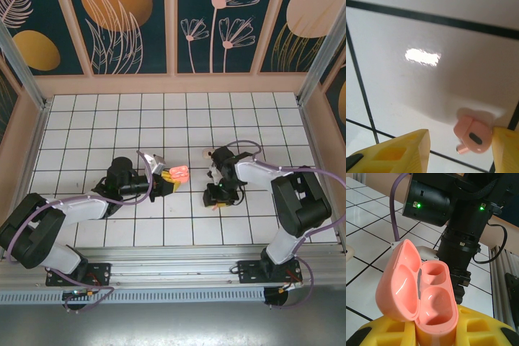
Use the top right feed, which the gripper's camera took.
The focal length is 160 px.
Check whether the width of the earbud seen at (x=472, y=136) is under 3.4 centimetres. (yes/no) yes
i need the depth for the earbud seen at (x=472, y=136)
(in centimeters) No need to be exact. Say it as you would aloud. nine centimetres
